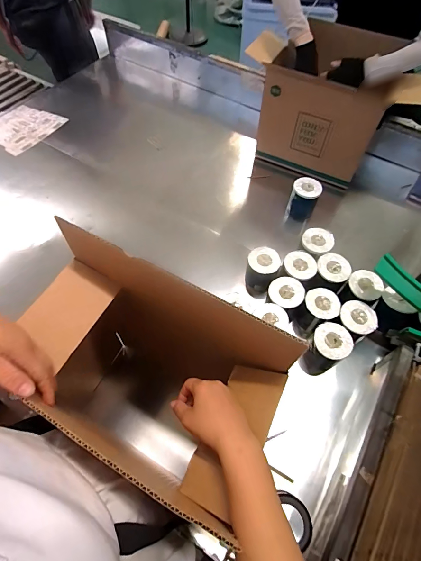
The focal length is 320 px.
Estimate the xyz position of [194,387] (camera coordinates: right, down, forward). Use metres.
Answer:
(-0.023, 0.148, 0.444)

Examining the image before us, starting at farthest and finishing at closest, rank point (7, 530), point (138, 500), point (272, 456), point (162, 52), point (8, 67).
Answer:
point (8, 67), point (162, 52), point (272, 456), point (138, 500), point (7, 530)

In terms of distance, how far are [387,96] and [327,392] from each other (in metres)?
0.855

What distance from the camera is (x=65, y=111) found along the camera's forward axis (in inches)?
59.95

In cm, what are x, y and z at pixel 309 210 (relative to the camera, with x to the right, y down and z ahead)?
(34.1, -24.2, 110.2)

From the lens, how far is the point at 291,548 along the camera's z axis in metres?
0.301

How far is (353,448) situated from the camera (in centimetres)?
74.1

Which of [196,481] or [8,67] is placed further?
[8,67]

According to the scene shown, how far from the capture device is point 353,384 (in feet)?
2.809

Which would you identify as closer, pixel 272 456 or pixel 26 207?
pixel 272 456

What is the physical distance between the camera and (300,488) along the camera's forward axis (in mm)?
749

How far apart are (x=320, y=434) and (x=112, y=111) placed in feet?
5.064

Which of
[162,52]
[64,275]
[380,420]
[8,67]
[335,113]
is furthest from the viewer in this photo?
[8,67]

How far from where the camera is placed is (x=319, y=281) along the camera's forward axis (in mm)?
892

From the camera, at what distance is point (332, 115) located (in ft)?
3.340

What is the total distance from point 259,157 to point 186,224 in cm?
40.8

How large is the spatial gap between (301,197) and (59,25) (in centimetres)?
153.8

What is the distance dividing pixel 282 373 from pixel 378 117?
34.58 inches

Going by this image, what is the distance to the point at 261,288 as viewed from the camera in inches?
37.40

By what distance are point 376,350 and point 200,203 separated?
72.6cm

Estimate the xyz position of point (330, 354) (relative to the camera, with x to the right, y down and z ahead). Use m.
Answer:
(0.287, 0.178, 0.770)

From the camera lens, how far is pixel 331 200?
3.883 feet
